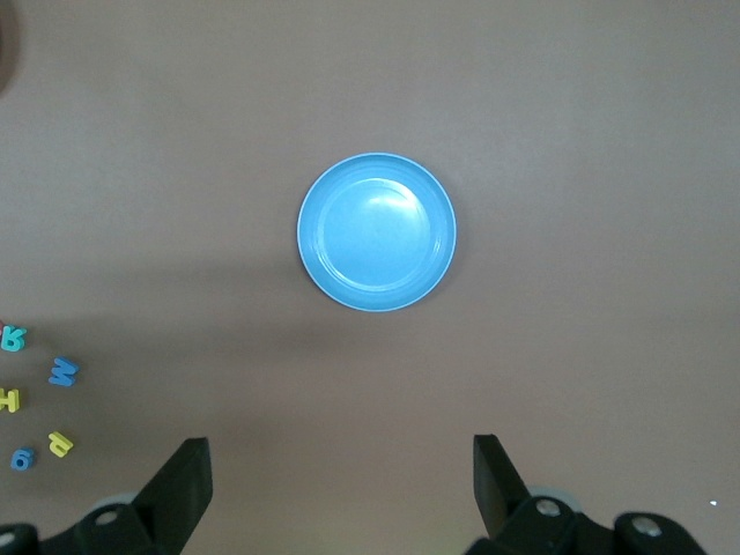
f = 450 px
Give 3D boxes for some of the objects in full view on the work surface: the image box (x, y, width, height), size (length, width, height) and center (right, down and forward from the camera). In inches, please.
- blue plate: [297, 153, 160, 158]; [7.6, 7.6, 0.7]; [0.4, -2.2, 22.4] in

